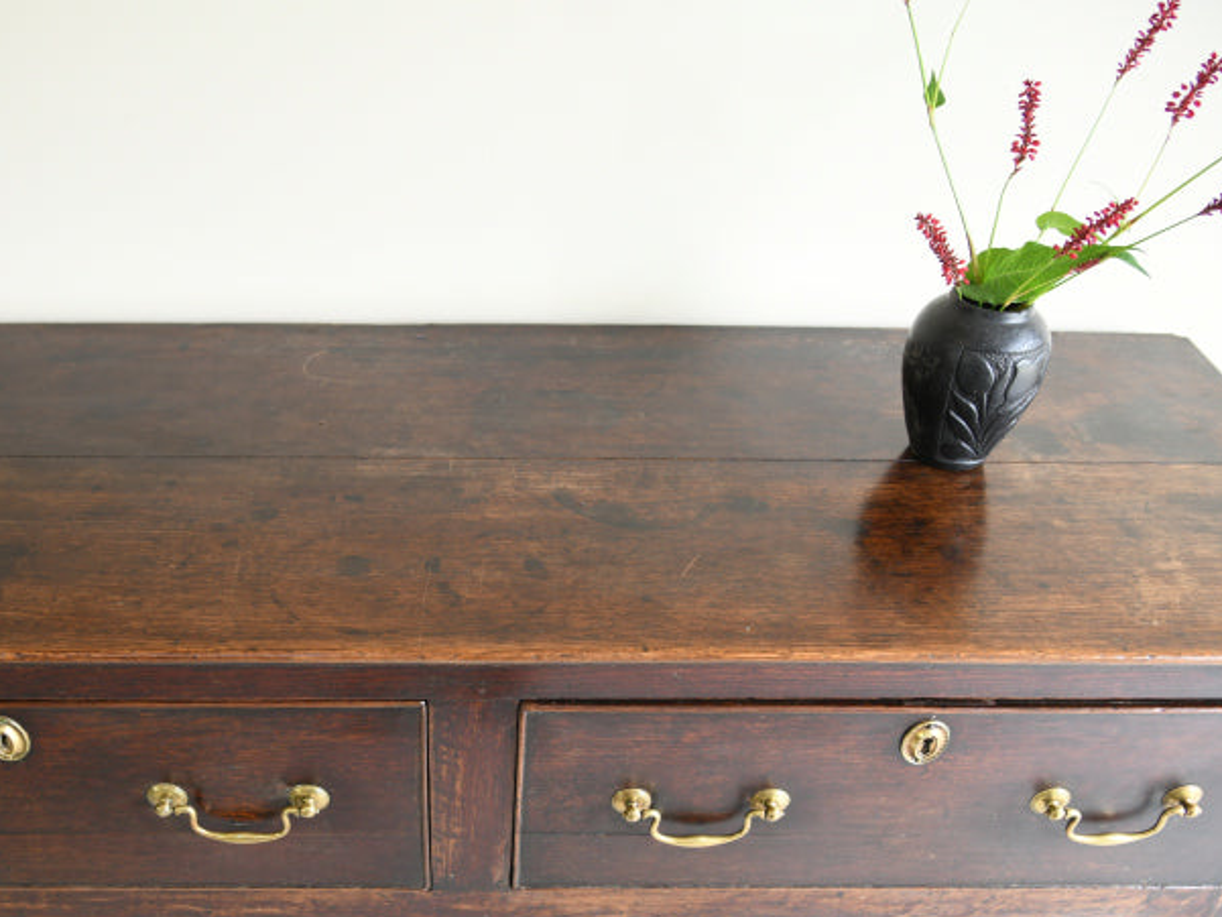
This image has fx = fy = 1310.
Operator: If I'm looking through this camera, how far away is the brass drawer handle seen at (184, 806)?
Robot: 1104 millimeters
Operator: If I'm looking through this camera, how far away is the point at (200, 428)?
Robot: 1256 millimeters
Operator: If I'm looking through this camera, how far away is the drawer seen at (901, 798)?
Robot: 1120 millimeters
